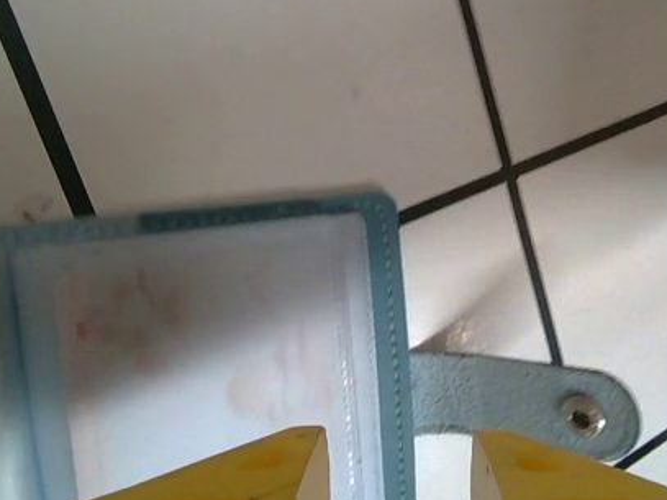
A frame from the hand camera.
Input: Judge whether the spot at (118, 200) lies more than 6 centimeters away from the camera. (Y/N)
Output: Y
Input: Find the distance between the pale pinkish credit card near (197, 368) and the camera. (in centimetres) Leave out the unit.
Output: 14.3
Input: Depth to the spot at (628, 15), please. (in centimetres) Leave out the unit.
Output: 17.7
Input: Let me check the distance from the pale pinkish credit card near (197, 368) to the spot at (13, 179). (in centimetres) Leave out the unit.
Output: 5.2
Input: how far the card holder near (387, 320) from the spot at (118, 200)
(in centimetres) Leave out the unit.
Output: 6.6
Input: From this vantage point, how far off is the card holder near (387, 320)? (in centimetres) Leave out the unit.
Output: 15.6
Input: I'd like to know which is nearer the camera: the spot at (366, 323) or the spot at (500, 479).
Output: spot at (500, 479)
Input: The spot at (610, 459) is how far from the camera? (in centimetres) Leave out the unit.
Output: 14.1
